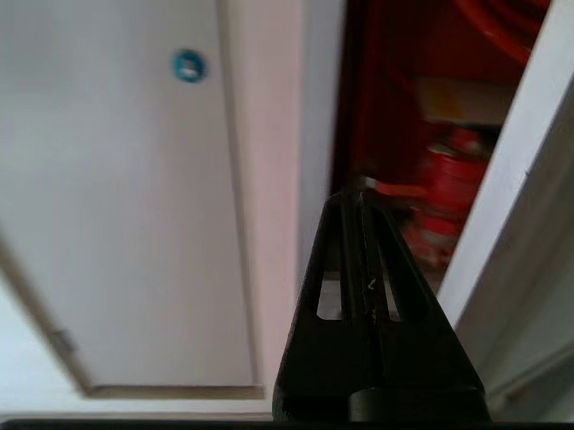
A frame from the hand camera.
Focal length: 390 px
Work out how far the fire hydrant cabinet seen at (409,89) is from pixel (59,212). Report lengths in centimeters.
73.0 cm
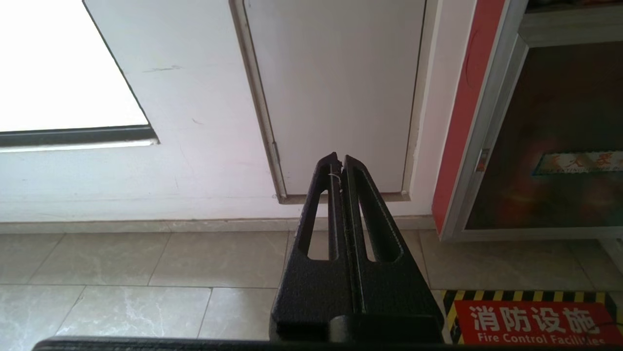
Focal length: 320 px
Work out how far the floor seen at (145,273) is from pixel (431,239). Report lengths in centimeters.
129.3 cm
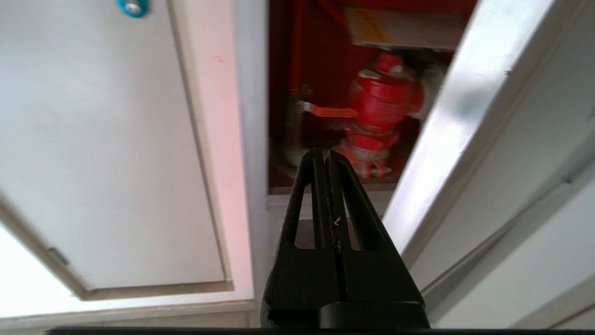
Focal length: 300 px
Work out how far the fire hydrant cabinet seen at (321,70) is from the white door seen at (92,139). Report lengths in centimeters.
54.6 cm
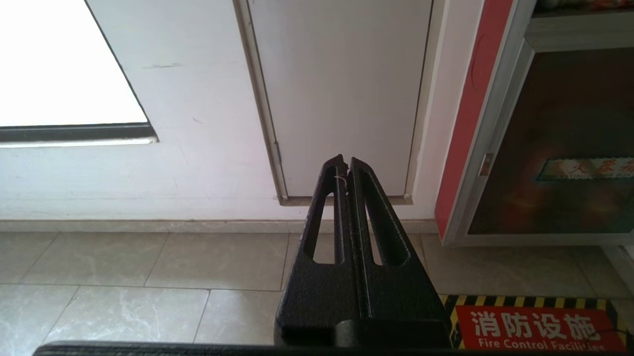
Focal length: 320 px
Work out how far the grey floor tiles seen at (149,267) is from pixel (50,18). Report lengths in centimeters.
100.2 cm
